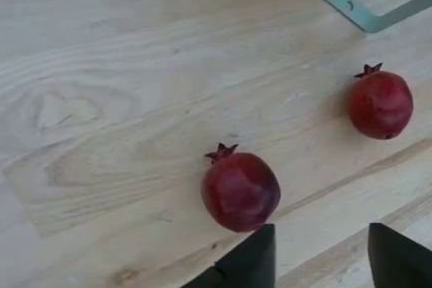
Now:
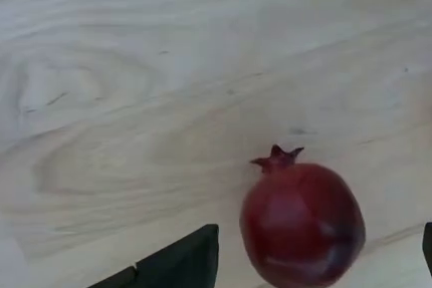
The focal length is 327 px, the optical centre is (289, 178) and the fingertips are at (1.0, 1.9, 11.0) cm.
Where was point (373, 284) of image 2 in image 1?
[292, 236]
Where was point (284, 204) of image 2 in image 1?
[231, 175]
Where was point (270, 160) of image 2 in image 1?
[217, 153]
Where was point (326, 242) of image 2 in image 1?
[258, 197]
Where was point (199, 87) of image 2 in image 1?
[165, 109]
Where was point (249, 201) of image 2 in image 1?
[207, 177]
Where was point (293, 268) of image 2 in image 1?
[240, 213]
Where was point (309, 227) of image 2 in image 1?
[248, 188]
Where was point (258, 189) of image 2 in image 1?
[212, 170]
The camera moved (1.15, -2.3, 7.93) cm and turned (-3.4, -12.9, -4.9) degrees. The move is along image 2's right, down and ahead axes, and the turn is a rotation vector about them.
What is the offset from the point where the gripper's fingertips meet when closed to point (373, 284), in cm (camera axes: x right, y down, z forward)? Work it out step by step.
Same point in image 1: (292, 236)
Lens distortion: small
Corrected for the turn = (292, 236) rotated by (3.4, 12.9, 4.9) degrees = (362, 221)
Shift in y = 221 - 284 = -63 px
Pixels from centre = 221 - 178 = 43 px
Depth = (focal length · move down - pixels from centre · move ahead) / shift = (327 · (-2.3) - 43 · 7.93) / (-63) = (-752.1 - 340.99) / (-63) = -1093.09 / (-63) = 17.4 cm
Right of the camera = (x - centre x) · depth / focal length = (373 - 289) · 17.4 / 327 = 4.5 cm
Down from the camera = (y - centre y) · depth / focal length = (284 - 178) · 17.4 / 327 = 5.6 cm
From the fingertips = (right, down, depth) - fingertips = (4.5, 5.6, 17.4) - (1.0, 1.9, 11.0) = (3.5, 3.7, 6.4) cm
Is that point where the fingertips would close? no
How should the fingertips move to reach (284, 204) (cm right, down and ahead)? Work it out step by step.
Same point in image 1: (231, 175)
Lens distortion: small
Corrected for the turn = (231, 175) rotated by (3.4, 12.9, 4.9) degrees = (306, 154)
Shift in y = 154 - 204 = -50 px
Pixels from centre = 154 - 178 = -24 px
Depth = (focal length · move down - pixels from centre · move ahead) / shift = (327 · (-2.3) - (-24) · 7.93) / (-50) = (-752.1 - (-190.32)) / (-50) = -561.78 / (-50) = 11.2 cm
Right of the camera = (x - centre x) · depth / focal length = (284 - 289) · 11.2 / 327 = -0.2 cm
Down from the camera = (y - centre y) · depth / focal length = (204 - 178) · 11.2 / 327 = 0.9 cm
From the fingertips = (right, down, depth) - fingertips = (-0.2, 0.9, 11.2) - (1.0, 1.9, 11.0) = (-1.2, -1.0, 0.2) cm
Is that point where the fingertips would close? maybe
